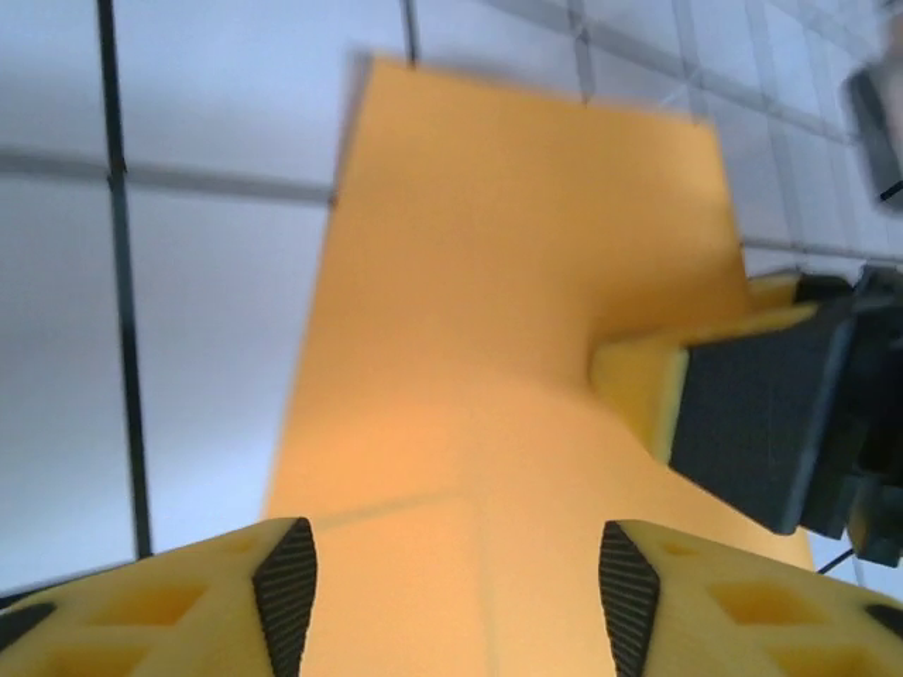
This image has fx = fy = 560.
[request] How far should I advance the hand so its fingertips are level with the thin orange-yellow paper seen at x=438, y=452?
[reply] 8.5 cm
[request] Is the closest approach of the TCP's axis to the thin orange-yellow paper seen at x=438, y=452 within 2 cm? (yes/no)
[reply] no
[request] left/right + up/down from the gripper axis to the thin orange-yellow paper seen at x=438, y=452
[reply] left by 0.6 cm and down by 4.6 cm
